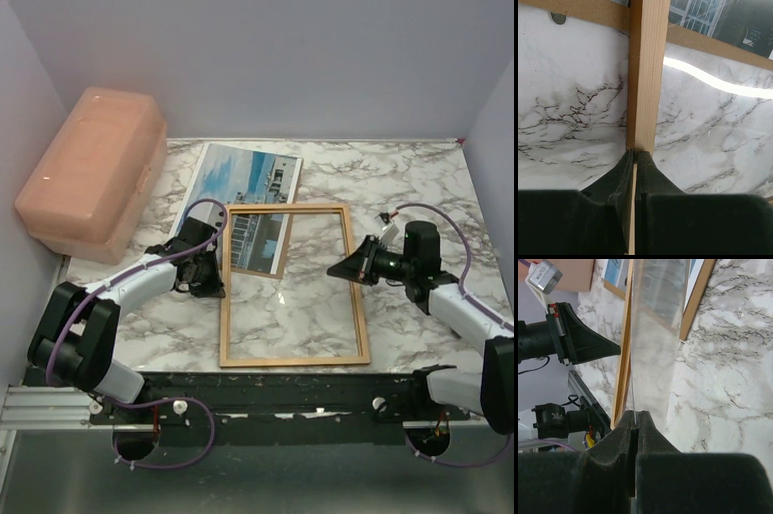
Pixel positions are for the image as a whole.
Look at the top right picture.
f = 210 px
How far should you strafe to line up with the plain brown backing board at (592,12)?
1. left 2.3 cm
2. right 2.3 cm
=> 1
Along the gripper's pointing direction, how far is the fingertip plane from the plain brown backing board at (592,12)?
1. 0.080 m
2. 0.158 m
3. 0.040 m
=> 3
